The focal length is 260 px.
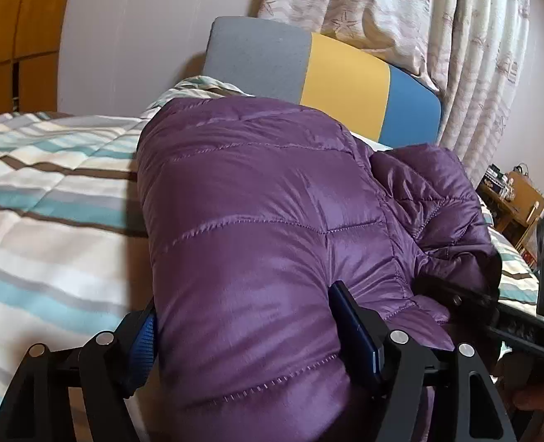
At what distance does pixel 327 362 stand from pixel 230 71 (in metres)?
0.955

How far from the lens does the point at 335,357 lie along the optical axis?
81 mm

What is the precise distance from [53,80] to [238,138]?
62.16 inches

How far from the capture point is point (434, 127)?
1046 millimetres

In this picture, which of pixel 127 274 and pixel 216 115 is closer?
pixel 127 274

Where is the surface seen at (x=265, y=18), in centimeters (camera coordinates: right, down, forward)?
(-0.6, -89.1, 86.8)

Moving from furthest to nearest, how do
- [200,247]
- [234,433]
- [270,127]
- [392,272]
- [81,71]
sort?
1. [81,71]
2. [270,127]
3. [392,272]
4. [200,247]
5. [234,433]

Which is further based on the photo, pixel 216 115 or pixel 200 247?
pixel 216 115

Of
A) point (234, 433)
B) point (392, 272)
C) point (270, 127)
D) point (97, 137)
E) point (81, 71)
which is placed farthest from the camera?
point (81, 71)

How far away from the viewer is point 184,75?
1064mm

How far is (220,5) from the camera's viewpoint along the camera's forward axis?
2.854ft

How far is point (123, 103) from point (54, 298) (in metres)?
1.351

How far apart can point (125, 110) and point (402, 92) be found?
4.528 feet

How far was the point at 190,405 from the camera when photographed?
0.066 meters

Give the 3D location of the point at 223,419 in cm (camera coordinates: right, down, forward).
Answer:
(-1.4, 6.1, 6.0)

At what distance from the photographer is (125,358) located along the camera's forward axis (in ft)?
0.205

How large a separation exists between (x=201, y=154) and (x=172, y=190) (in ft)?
0.095

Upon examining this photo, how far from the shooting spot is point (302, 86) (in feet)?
2.839

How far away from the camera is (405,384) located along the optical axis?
0.053m

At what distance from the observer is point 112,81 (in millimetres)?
1013

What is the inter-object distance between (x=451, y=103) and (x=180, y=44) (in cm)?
139.9

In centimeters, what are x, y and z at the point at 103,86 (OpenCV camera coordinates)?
(-88.8, -73.6, 101.7)

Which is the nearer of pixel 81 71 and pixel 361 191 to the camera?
pixel 361 191
